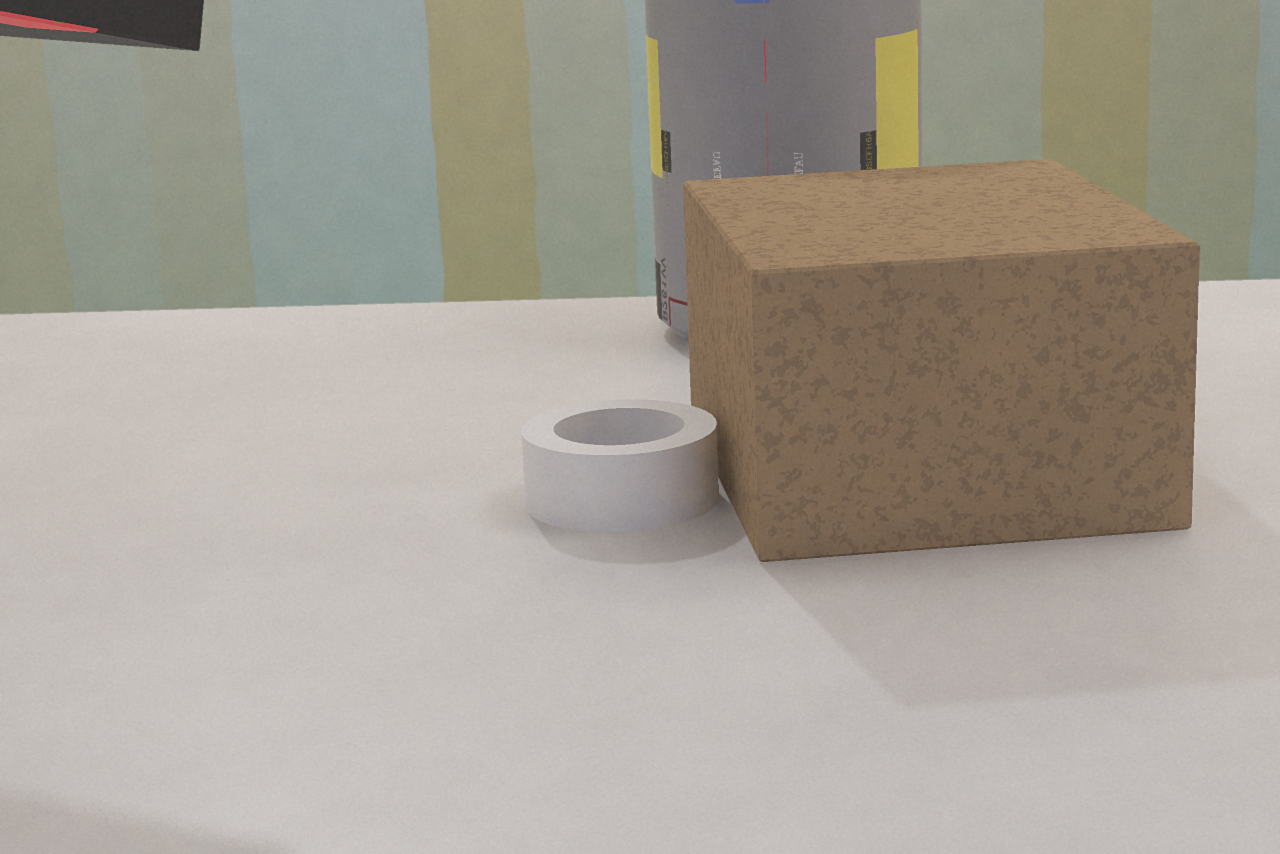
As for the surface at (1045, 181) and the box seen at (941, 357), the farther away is the surface at (1045, 181).
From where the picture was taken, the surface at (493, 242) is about 382.2 centimeters away.
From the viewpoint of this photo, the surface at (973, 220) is 53.4 centimeters away.
